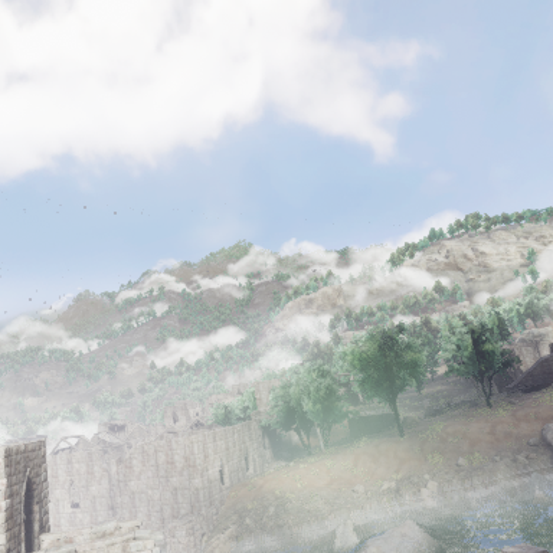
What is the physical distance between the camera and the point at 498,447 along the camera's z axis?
1830 inches

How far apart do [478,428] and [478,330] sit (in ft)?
37.0

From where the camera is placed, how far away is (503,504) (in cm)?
3851

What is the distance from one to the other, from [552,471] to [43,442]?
1630 inches

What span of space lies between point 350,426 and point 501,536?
99.7ft

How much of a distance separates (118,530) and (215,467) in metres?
26.3

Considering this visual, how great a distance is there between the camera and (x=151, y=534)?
19.8 meters

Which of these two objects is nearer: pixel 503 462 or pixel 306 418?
pixel 503 462

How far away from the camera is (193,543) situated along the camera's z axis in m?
40.1

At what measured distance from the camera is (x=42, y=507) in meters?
22.6

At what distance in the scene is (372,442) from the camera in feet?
170

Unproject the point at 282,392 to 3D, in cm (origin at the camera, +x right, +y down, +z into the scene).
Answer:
(58, 1568, 6088)

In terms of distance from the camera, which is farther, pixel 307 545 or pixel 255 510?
pixel 255 510

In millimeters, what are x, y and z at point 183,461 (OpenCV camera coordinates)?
(-9438, 18722, 45160)

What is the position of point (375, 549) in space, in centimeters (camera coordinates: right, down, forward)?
(645, 1844, 3112)

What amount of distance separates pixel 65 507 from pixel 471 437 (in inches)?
1716

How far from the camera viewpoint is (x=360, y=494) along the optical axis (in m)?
44.7

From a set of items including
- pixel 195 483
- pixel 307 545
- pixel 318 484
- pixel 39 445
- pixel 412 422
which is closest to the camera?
pixel 39 445

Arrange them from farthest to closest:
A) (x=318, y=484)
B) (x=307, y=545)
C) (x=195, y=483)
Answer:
(x=318, y=484) → (x=195, y=483) → (x=307, y=545)

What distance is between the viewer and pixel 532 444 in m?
45.2

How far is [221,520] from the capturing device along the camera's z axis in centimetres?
4482

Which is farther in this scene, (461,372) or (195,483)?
(461,372)

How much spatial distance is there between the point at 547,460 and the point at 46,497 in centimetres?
4197
